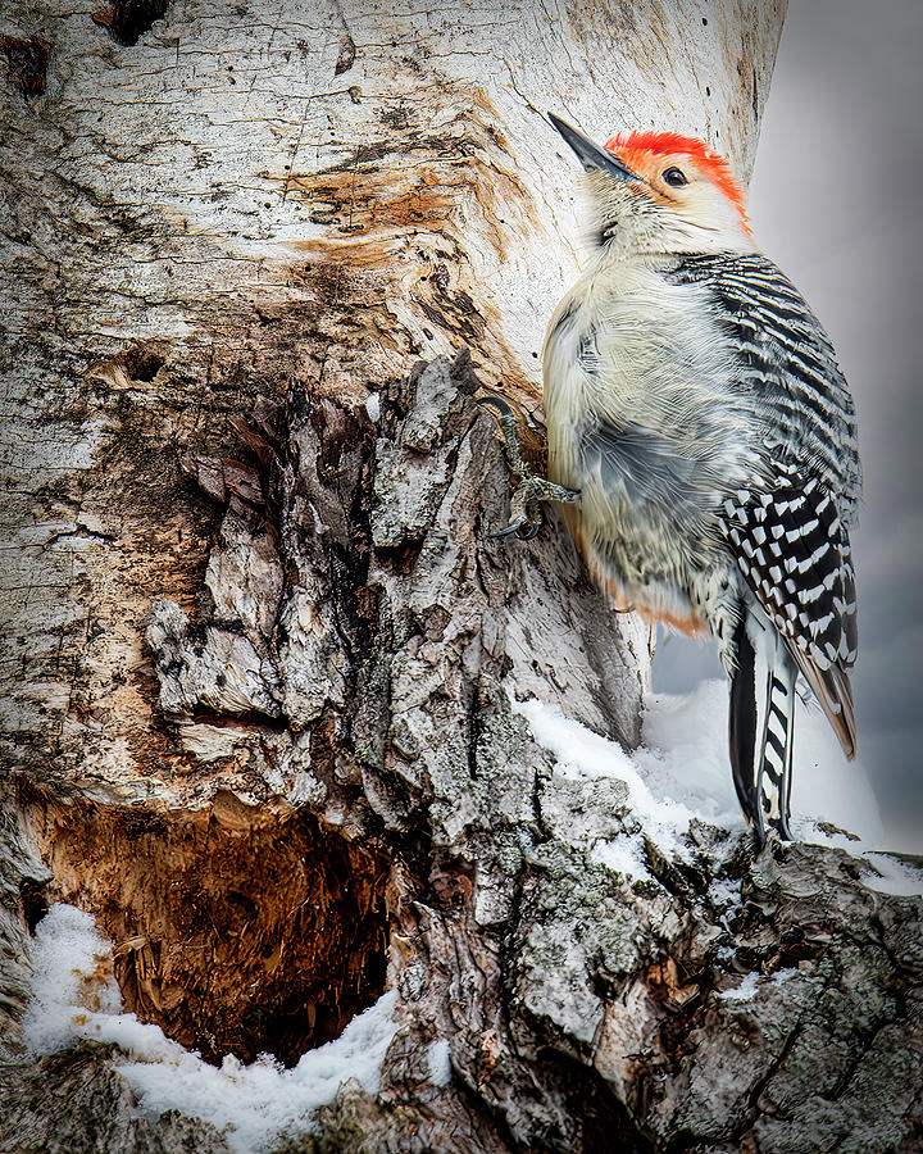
Question: Does the red-bellied woodpecker measure less than 40 mm from side to side? Write 1 for yes and 0 for no.
Answer: 0

